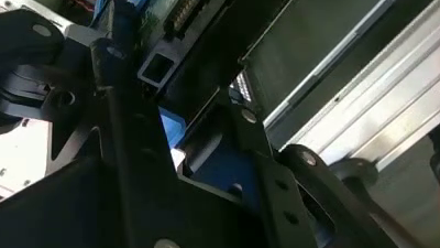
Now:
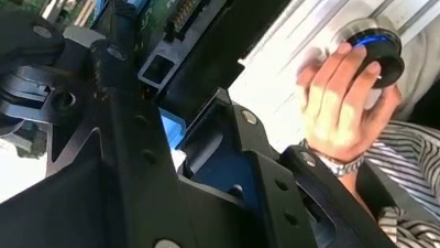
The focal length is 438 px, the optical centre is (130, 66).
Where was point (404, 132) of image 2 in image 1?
out of view
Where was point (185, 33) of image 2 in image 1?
moved
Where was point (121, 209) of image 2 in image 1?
on the gripper
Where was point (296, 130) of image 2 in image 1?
out of view
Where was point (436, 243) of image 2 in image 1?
out of view
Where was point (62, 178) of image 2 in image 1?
on the gripper
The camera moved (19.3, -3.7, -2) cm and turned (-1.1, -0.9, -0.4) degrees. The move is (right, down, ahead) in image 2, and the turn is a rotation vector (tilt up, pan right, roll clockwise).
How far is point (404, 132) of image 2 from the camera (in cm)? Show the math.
Same point in image 1: out of view, so can't triangulate
Estimated depth ≈ 74.1 cm
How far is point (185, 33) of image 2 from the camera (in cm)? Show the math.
Same point in image 1: it moved, so can't triangulate
Estimated depth ≈ 12.9 cm
